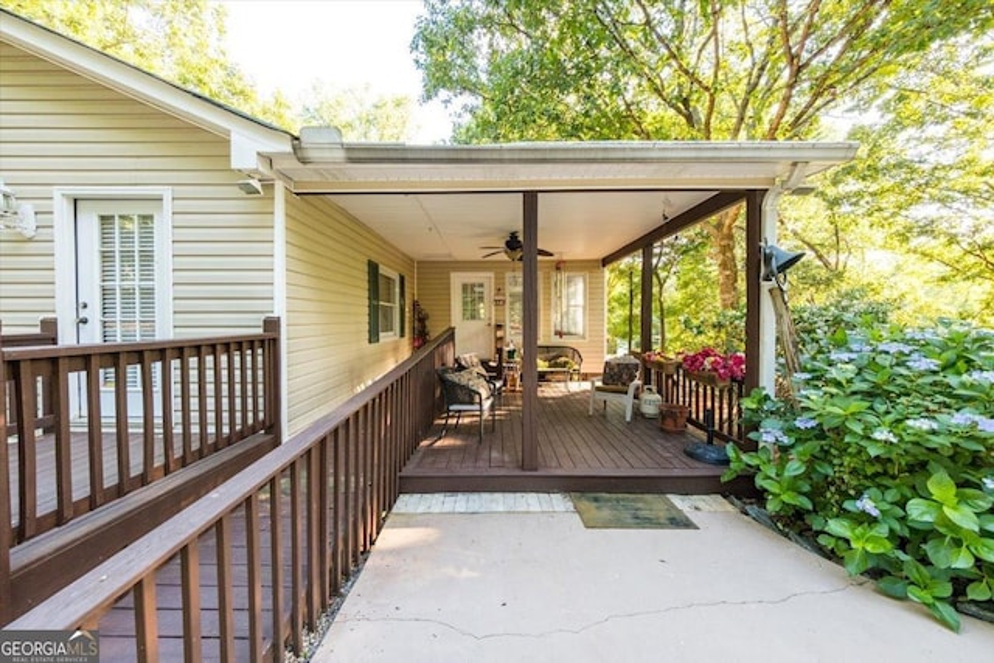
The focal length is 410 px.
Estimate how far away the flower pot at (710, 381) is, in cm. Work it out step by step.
Opposite edges: (688, 373), (730, 385)
Real size ≈ 41.3 cm
Size in pixels = √((730 - 688)² + (385 - 373)²) = 44 px
Distance from the camera = focal length × real size / size in pixels = 410 × 41.3 / 44 = 384.8 cm
